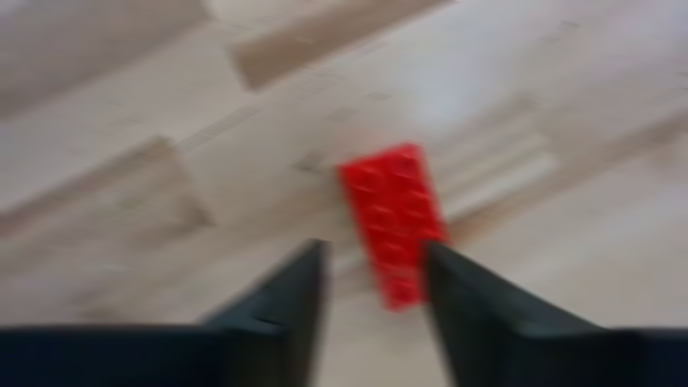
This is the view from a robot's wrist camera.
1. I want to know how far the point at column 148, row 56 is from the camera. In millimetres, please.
About 144 millimeters
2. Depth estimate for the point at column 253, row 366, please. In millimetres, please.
About 43 millimeters
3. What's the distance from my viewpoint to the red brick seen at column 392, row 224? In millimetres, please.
About 148 millimeters
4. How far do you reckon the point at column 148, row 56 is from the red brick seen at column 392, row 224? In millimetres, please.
About 124 millimeters
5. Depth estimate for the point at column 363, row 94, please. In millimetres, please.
About 152 millimeters
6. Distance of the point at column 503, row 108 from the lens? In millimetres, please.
About 157 millimeters
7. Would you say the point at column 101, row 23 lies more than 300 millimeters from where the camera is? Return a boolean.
False
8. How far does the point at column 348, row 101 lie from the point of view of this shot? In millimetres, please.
About 152 millimeters
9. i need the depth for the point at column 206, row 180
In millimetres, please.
About 152 millimeters
